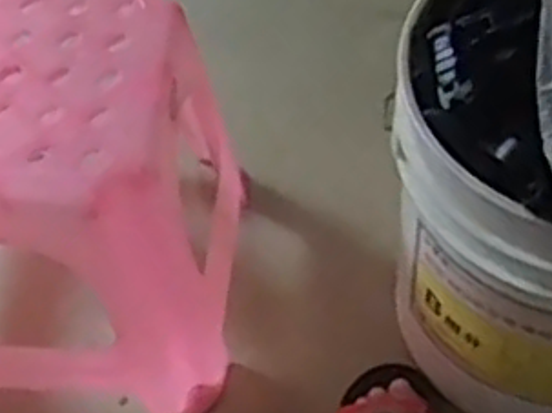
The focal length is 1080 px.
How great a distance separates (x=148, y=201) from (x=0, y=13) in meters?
0.211

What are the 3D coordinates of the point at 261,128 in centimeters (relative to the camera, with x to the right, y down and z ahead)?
(-1.7, -9.4, 130.2)

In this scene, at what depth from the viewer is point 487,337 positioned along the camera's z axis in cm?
83.6

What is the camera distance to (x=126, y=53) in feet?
2.768

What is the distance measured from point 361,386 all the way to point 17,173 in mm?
372

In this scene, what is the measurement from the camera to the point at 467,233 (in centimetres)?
74.4

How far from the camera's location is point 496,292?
2.552 feet

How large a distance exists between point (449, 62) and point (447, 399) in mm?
352

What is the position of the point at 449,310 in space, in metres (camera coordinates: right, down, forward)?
(0.138, 0.082, 0.854)

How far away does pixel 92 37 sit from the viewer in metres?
0.859

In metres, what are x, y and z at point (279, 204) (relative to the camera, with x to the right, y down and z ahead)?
(0.004, -0.002, 1.109)

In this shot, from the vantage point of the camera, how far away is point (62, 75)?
2.762 feet

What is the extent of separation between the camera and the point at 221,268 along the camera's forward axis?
0.966 metres

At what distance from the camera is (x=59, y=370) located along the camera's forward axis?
0.919m

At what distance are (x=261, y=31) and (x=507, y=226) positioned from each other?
0.664 meters

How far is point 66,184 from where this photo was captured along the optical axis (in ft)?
2.538

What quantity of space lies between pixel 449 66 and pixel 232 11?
63.0 centimetres
